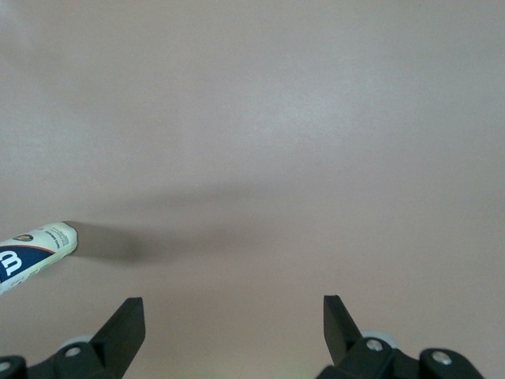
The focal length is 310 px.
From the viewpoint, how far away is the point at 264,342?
2.184 feet

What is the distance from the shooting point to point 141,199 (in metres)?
0.618

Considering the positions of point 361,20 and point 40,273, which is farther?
point 40,273

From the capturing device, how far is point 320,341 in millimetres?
664

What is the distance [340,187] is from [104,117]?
48.2 cm

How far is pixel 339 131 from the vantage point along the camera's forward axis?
593 mm

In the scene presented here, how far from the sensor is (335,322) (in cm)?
13.2

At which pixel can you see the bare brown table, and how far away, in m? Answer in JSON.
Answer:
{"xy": [300, 118], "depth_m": 0.591}

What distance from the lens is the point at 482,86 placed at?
575 mm

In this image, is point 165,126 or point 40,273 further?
point 40,273

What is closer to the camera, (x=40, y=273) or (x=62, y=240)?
(x=62, y=240)

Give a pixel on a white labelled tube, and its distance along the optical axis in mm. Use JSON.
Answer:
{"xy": [36, 247], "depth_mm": 510}

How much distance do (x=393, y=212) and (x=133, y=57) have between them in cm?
59.4

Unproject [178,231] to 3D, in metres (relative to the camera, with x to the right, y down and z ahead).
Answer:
(-0.155, 0.084, 0.628)

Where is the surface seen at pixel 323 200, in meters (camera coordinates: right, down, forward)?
(0.139, 0.020, 0.616)

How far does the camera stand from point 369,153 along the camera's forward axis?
1.968 ft

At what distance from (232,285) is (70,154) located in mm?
422

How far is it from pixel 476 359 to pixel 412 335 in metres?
0.153

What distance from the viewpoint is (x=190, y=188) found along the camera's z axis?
2.016 ft
